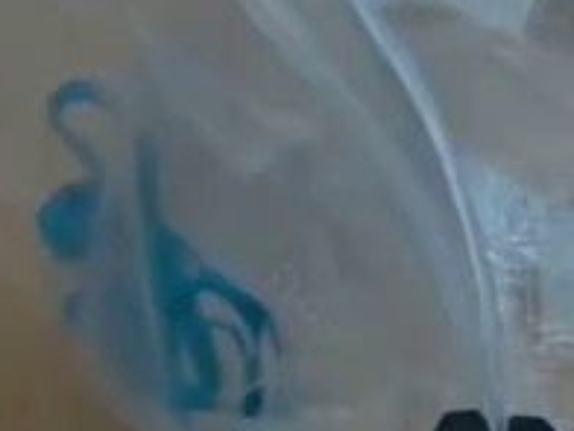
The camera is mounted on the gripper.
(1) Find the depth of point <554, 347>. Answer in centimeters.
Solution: 25.5
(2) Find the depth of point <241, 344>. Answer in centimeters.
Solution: 21.5
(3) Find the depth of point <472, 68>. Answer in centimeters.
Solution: 32.2
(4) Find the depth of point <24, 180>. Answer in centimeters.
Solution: 26.8
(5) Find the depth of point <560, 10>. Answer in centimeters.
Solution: 34.7
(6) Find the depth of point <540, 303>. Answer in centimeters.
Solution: 26.4
